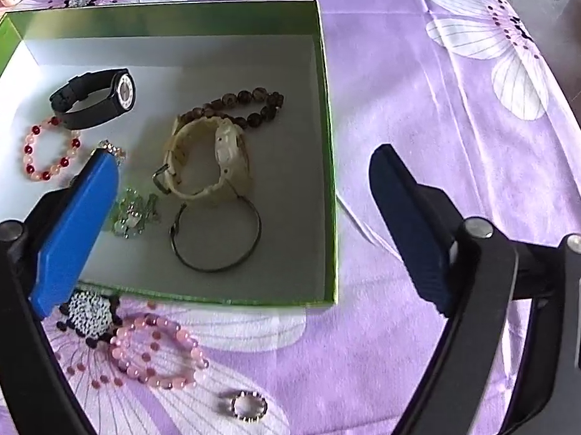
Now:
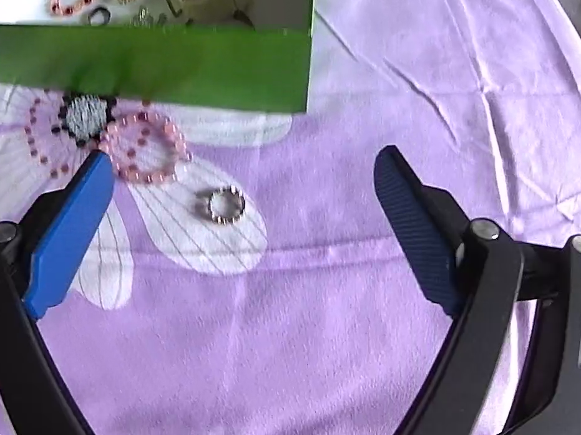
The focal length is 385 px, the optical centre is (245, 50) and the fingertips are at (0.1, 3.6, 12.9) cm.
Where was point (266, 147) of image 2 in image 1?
[282, 350]
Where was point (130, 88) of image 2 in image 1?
[132, 283]
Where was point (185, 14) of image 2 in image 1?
[178, 197]
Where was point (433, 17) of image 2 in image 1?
[449, 171]
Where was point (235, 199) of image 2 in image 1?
[257, 400]
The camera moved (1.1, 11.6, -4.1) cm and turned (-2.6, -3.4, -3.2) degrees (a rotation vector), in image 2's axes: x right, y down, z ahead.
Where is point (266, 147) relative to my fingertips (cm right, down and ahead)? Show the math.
Same point in image 1: (282, 350)
Lens distortion: too large to triangulate
Depth by eye ≈ 22.8 cm
Right of the camera ≈ 1.2 cm
Down from the camera ≈ 5.9 cm
Offset = (right, down, depth) − fingertips = (1.2, 5.9, 22.8) − (0.1, 3.6, 12.9) = (1.1, 2.3, 9.9) cm
If I closed now, would that point be between the fingertips? no
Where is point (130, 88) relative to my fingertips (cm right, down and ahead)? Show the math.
Same point in image 1: (132, 283)
Lens distortion: too large to triangulate
Depth by eye ≈ 24.5 cm
Right of the camera ≈ -7.6 cm
Down from the camera ≈ 2.5 cm
Offset = (right, down, depth) − fingertips = (-7.6, 2.5, 24.5) − (0.1, 3.6, 12.9) = (-7.7, -1.1, 11.6) cm
If I closed now, would that point be between the fingertips? no
